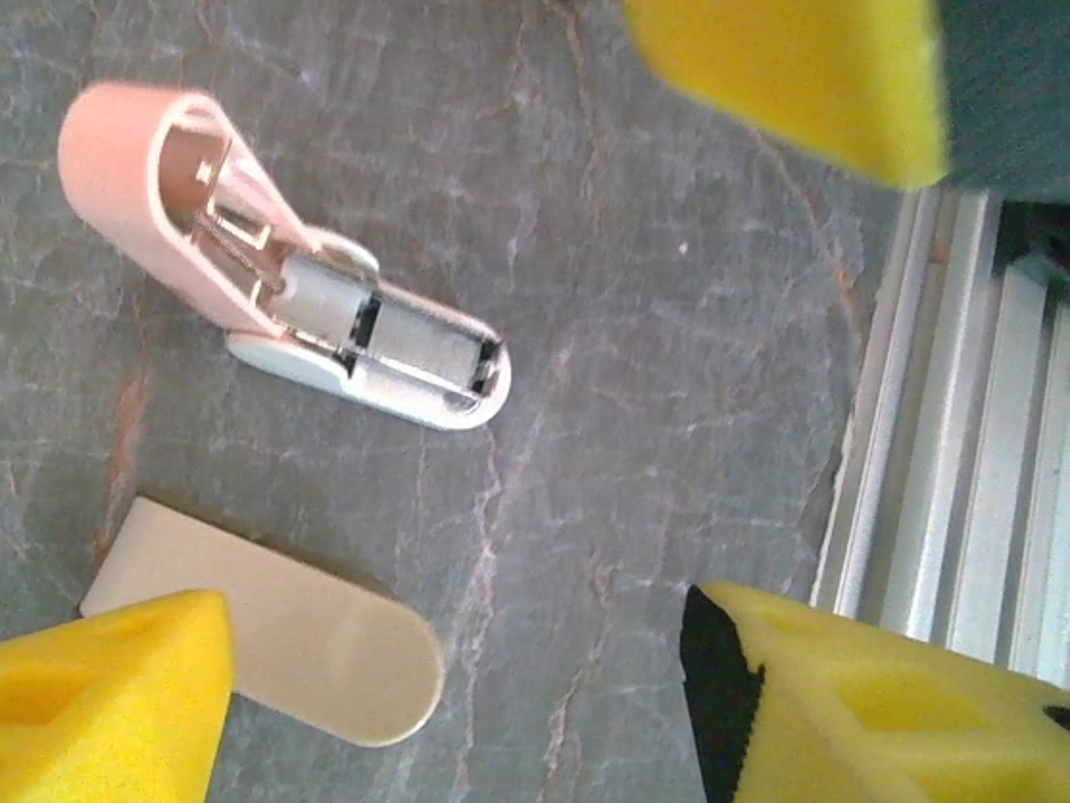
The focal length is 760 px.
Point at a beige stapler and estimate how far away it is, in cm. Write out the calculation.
Position in the image: (287, 623)
Edges: (107, 554), (437, 701)
Span in the image = √((437 - 107)² + (701 - 554)²) = 361 px
Actual span ≈ 6.3 cm
Depth = focal length · actual span / span in the image = 760 · 6.3 / 361 = 13.3 cm
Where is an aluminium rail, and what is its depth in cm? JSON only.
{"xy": [965, 438], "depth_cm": 25.5}
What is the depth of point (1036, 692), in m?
0.063
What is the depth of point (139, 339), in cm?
16.1
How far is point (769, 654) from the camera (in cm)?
7.1
